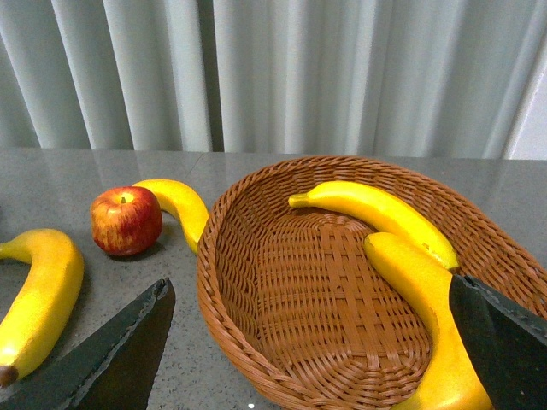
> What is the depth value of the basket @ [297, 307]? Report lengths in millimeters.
288 mm
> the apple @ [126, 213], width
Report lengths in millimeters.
70 mm
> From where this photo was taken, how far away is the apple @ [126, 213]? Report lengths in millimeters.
337 mm
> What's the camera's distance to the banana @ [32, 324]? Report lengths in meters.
0.243 m
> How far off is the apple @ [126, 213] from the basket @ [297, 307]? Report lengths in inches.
7.5 in
